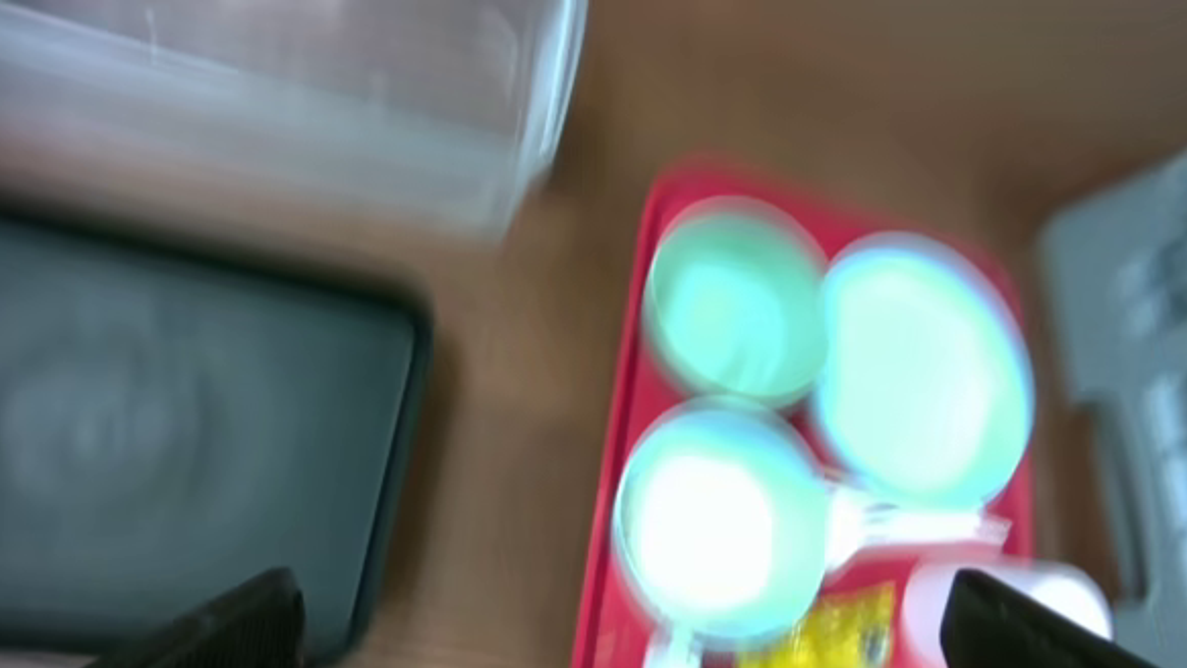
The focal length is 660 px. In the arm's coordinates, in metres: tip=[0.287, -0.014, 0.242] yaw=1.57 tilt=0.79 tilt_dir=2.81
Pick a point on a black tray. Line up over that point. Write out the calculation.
Black tray: at (206, 398)
Where the gripper would land: (468, 573)
Gap right in the picture ≈ -0.128 m
Gap up in the picture ≈ 0.078 m
Picture right, in the arm's axes = (cos(yaw), sin(yaw)) = (cos(1.57), sin(1.57)) = (0.001, 1.000)
Picture up, in the arm's axes = (-sin(yaw), cos(yaw)) = (-1.000, 0.001)
Move = gap right × picture right + gap up × picture up = -0.128 × (0.001, 1.000) + 0.078 × (-1.000, 0.001) = (-0.078, -0.128) m
Goal = tip + move = (0.287, -0.014) + (-0.078, -0.128) = (0.209, -0.142) m
Distance to move = √((-0.078)² + (-0.128)²) = 0.150 m
Already lined up (within 0.02 m)? 0.150 ≥ 0.02, so no
